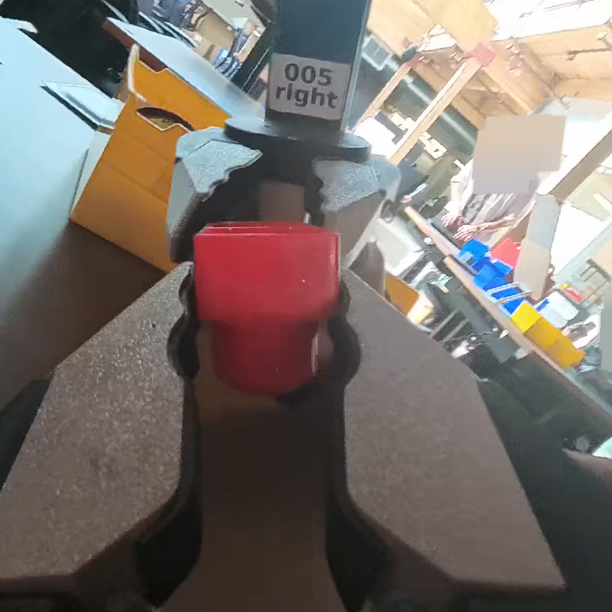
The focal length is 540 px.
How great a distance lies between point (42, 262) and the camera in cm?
31.0

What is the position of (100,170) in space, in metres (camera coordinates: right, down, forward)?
(-0.141, -0.092, 0.355)

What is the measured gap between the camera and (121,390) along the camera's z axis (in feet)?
0.290

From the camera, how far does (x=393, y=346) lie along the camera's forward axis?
0.104 meters

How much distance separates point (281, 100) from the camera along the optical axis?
283mm

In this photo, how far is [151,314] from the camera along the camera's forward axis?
0.109 m

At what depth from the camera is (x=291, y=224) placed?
13.7 cm

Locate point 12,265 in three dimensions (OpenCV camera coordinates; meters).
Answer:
(-0.164, -0.023, 0.286)

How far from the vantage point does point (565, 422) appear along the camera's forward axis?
236.4 cm

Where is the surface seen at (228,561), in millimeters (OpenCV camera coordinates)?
(-35, 111, 230)

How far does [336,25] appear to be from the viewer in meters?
0.256

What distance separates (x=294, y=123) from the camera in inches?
11.15
